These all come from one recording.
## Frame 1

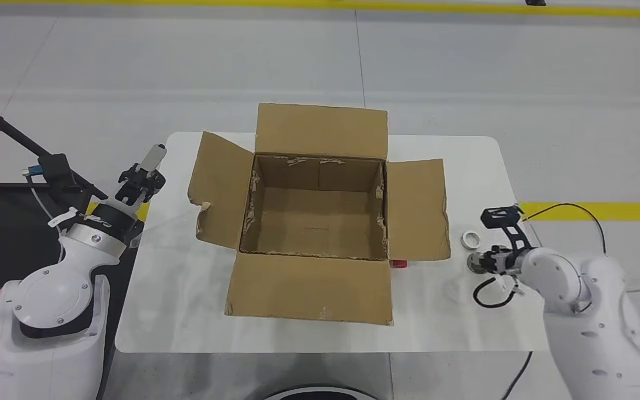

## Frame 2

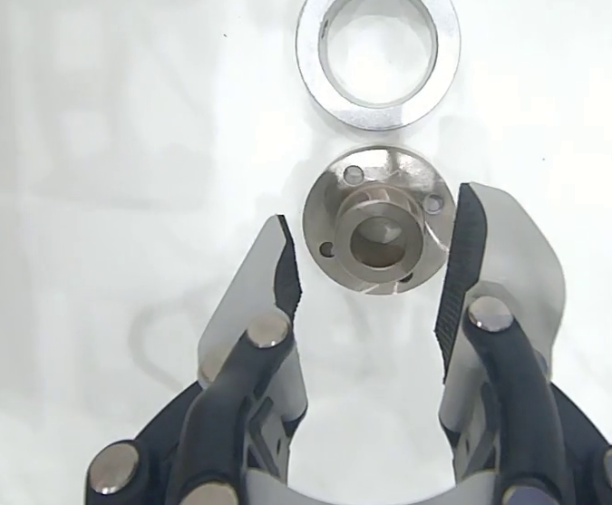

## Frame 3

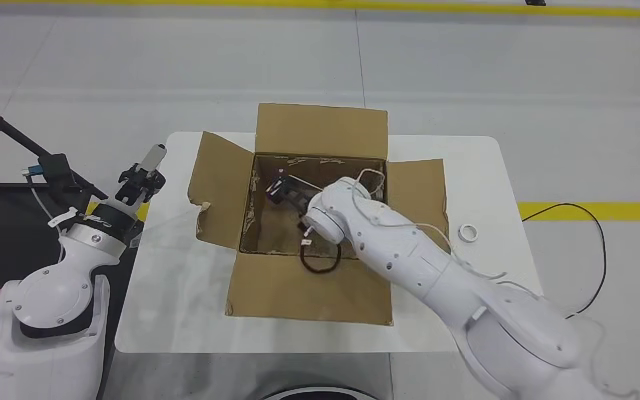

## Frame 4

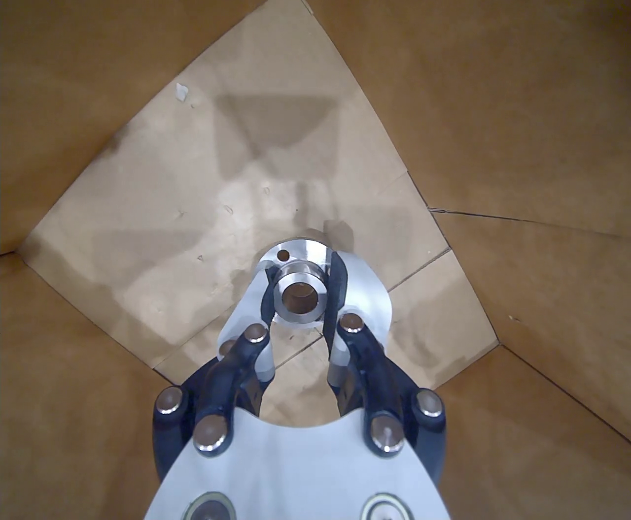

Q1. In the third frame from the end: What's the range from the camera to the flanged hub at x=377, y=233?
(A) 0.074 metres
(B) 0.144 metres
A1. B

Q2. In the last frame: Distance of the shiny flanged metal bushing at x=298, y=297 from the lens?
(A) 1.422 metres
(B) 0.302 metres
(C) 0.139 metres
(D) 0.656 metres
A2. C

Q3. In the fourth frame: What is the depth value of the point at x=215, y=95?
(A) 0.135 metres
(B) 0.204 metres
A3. A

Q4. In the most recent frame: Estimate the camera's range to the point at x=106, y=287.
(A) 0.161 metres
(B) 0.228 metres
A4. A

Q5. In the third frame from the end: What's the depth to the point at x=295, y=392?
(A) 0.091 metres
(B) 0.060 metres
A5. A

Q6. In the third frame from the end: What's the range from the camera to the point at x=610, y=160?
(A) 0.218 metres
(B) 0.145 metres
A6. B

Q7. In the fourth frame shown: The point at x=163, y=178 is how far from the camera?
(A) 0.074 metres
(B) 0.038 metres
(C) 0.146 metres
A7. C

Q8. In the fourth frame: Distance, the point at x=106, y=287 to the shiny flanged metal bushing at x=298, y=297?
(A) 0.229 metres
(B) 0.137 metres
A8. B

